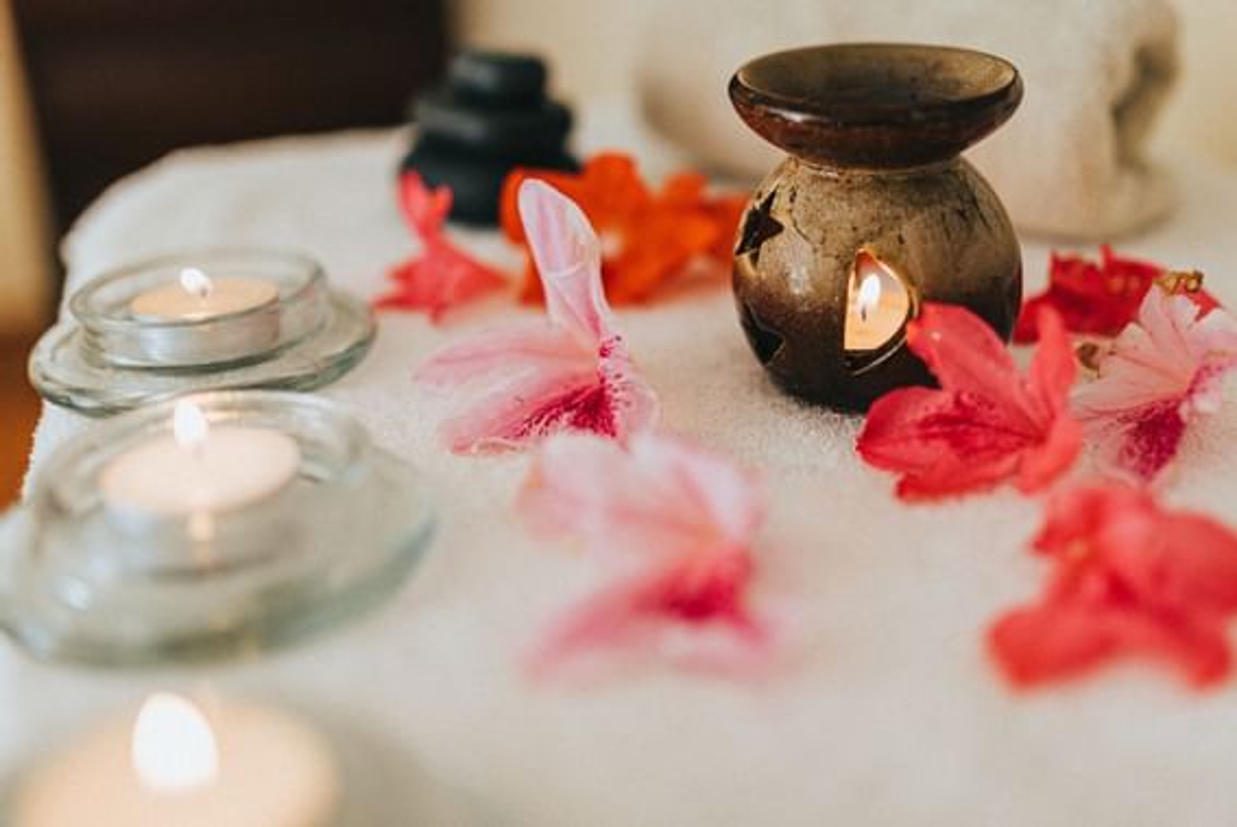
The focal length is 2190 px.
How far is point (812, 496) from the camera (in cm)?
49.9
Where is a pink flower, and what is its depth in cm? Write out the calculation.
Location: (550, 352)
Endpoints: (522, 446), (581, 212)
Size in pixels = √((581 - 522)² + (446 - 212)²) = 241 px
True size ≈ 5.8 cm
Depth = focal length · true size / size in pixels = 2190 · 5.8 / 241 = 52.7 cm
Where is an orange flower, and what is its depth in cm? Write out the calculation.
Location: (635, 223)
Endpoints: (500, 210), (734, 234)
Size in pixels = √((734 - 500)² + (234 - 210)²) = 235 px
True size ≈ 6.8 cm
Depth = focal length · true size / size in pixels = 2190 · 6.8 / 235 = 63.4 cm
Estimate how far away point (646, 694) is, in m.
0.439
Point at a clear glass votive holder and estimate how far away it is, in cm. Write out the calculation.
Location: (193, 337)
Endpoints: (31, 354), (367, 310)
Size in pixels = √((367 - 31)² + (354 - 310)²) = 339 px
True size ≈ 8.7 cm
Depth = focal length · true size / size in pixels = 2190 · 8.7 / 339 = 56.2 cm
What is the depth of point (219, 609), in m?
0.448
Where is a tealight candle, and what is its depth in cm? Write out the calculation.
Location: (199, 468)
Endpoints: (99, 483), (299, 452)
Size in pixels = √((299 - 99)² + (483 - 452)²) = 202 px
True size ≈ 4.4 cm
Depth = focal length · true size / size in pixels = 2190 · 4.4 / 202 = 47.7 cm
